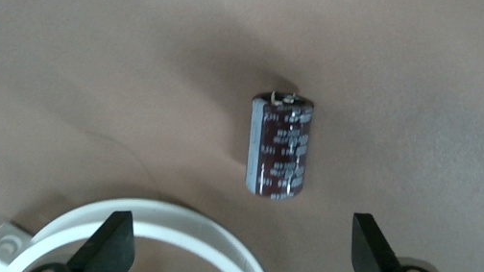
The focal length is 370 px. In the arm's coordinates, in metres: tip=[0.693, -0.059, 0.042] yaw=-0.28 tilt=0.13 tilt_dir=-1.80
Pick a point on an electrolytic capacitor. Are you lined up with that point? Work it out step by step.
Electrolytic capacitor: at (281, 144)
Where the gripper would land: (247, 186)
Offset right in the image ≈ 0.018 m
Offset up in the image ≈ 0.034 m
Image right, in the arm's axes = (cos(yaw), sin(yaw)) = (cos(-0.28), sin(-0.28)) = (0.961, -0.276)
Image up, in the arm's axes = (-sin(yaw), cos(yaw)) = (0.276, 0.961)
Move = offset right × image right + offset up × image up = 0.018 × (0.961, -0.276) + 0.034 × (0.276, 0.961) = (0.027, 0.028) m
Goal = tip + move = (0.693, -0.059) + (0.027, 0.028) = (0.720, -0.031) m
Distance to move = √(0.027² + 0.028²) = 0.039 m
Lined up (within 0.02 m)? 0.039 ≥ 0.02, so no
